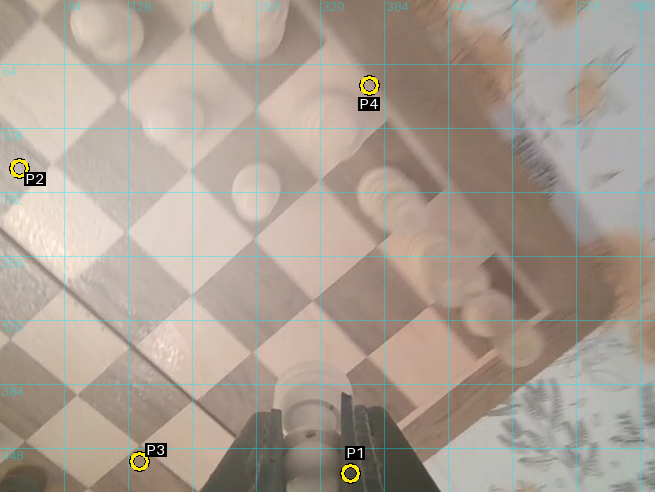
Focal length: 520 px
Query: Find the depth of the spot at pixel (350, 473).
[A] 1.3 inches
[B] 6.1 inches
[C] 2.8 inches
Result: [C] 2.8 inches
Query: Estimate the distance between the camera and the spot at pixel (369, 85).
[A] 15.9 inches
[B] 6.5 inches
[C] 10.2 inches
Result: [B] 6.5 inches
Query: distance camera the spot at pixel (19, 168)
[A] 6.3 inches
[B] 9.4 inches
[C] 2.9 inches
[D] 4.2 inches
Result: [A] 6.3 inches
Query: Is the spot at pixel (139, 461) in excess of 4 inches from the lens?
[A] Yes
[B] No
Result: [A] Yes
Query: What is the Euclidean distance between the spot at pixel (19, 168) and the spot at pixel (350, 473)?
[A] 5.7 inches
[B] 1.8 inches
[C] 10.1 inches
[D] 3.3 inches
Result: [A] 5.7 inches
